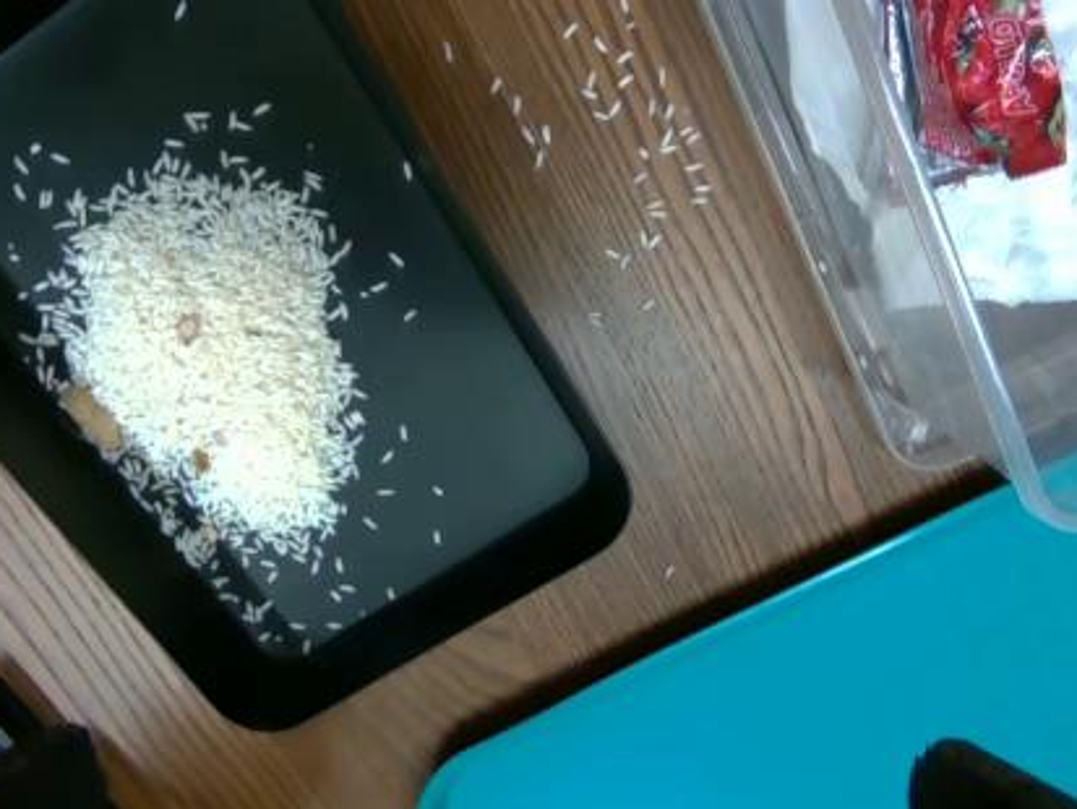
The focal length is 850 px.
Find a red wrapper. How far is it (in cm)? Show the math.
Pixel: (992, 90)
Edge pixels: (922, 90), (1060, 85)
Size in the image = sqrt((1060 - 922)**2 + (90 - 85)**2) = 138 px
Physical size ~ 4.5 cm
Distance = focal length * physical size / size in the image = 850 * 4.5 / 138 = 27.7 cm
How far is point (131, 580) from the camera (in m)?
0.328
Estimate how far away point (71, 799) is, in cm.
8.9
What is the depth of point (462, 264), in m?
0.321
